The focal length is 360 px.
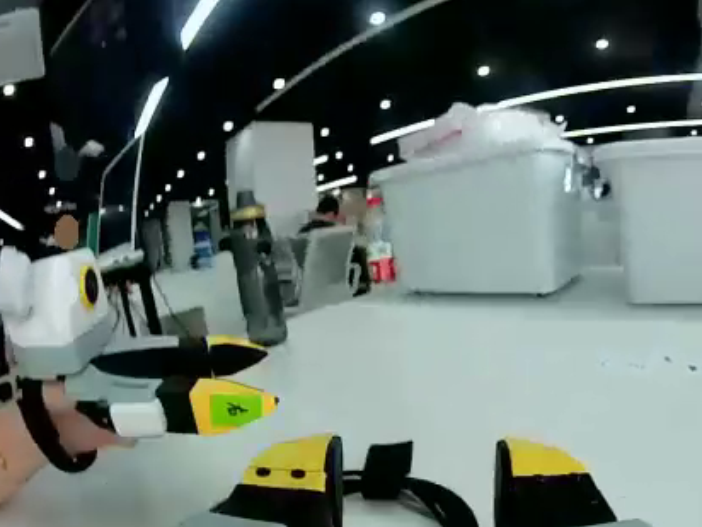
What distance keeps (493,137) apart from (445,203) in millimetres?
159

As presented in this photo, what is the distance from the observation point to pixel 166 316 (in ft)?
5.941

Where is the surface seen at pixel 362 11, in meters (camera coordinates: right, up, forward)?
(-0.023, 2.396, 2.850)

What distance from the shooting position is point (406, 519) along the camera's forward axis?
17.1 centimetres

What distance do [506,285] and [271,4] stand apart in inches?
130.92

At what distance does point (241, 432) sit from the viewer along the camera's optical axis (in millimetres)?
309

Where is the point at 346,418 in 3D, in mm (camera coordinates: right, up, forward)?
(-8, -141, 311)

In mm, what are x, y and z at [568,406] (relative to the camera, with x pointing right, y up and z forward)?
(172, -119, 239)

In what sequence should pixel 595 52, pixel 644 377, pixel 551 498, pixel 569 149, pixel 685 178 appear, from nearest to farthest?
pixel 551 498 < pixel 644 377 < pixel 685 178 < pixel 569 149 < pixel 595 52

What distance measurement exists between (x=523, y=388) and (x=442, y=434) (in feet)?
0.321

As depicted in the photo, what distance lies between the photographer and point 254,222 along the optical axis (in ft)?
1.893

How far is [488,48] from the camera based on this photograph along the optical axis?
3401 mm

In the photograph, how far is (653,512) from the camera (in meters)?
0.104

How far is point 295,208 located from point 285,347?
4597 mm

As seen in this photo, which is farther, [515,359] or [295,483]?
[515,359]

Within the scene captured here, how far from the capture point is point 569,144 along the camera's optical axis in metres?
0.522

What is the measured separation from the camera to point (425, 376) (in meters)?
0.373

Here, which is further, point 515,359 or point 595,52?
point 595,52

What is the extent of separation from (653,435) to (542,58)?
463.5 centimetres

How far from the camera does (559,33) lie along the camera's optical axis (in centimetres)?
281.2

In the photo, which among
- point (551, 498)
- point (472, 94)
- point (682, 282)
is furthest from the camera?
point (472, 94)

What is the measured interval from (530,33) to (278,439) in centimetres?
420.0

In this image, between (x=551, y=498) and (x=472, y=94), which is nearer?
(x=551, y=498)
